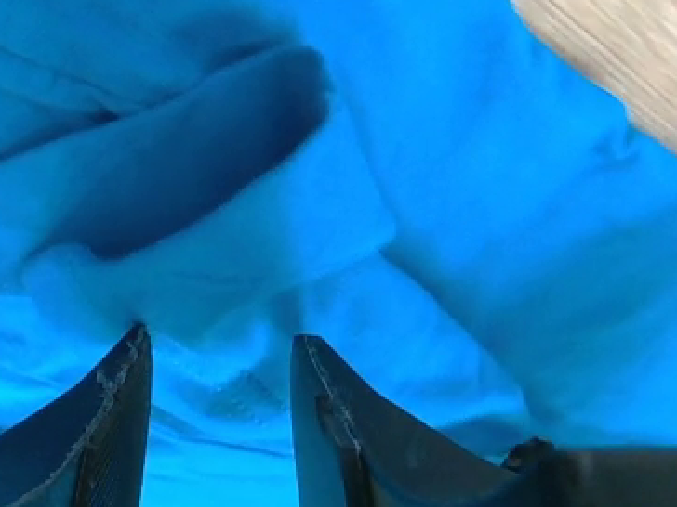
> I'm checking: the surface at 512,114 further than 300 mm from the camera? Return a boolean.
false
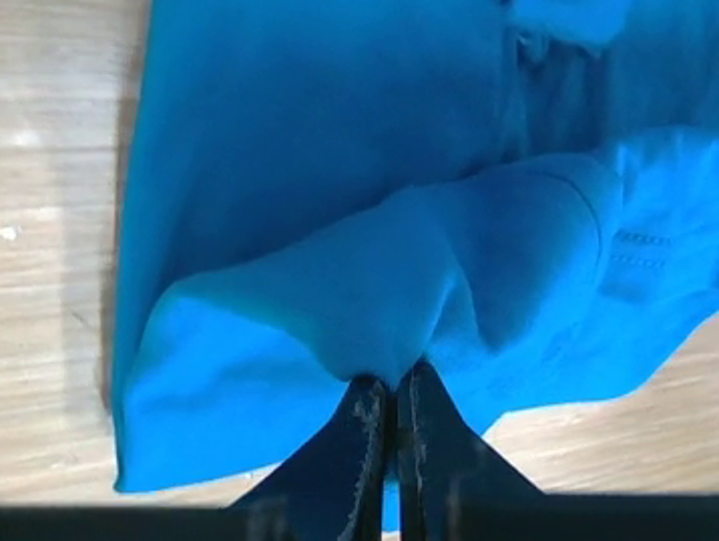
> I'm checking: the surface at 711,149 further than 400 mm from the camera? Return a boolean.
false
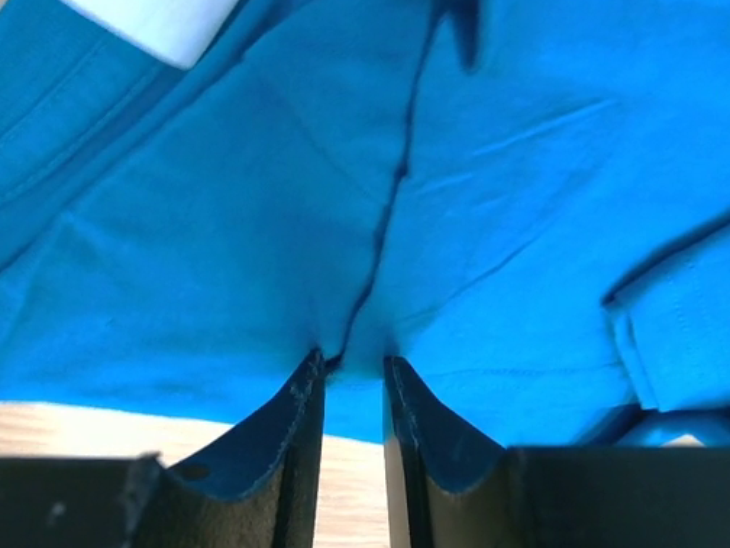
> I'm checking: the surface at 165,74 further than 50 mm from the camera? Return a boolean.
true
